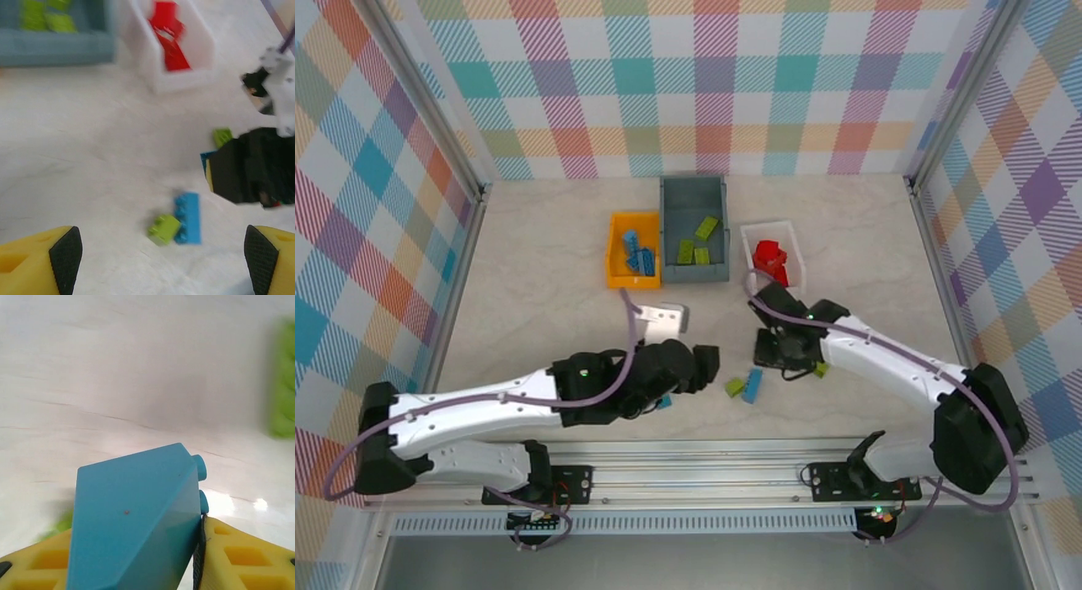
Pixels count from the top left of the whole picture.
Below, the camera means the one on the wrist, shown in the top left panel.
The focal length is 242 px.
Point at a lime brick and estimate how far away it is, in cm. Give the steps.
Pixel: (165, 228)
Edge pixels: (154, 242), (173, 216)
Span in pixels = √((173 − 154)² + (242 − 216)²) = 32 px
True span ≈ 3.8 cm
Depth = focal length × true span / span in pixels = 242 × 3.8 / 32 = 28.7 cm
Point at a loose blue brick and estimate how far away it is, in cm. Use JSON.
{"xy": [188, 217], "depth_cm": 29.8}
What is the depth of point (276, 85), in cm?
20.7
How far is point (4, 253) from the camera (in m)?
0.07
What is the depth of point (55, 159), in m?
0.30
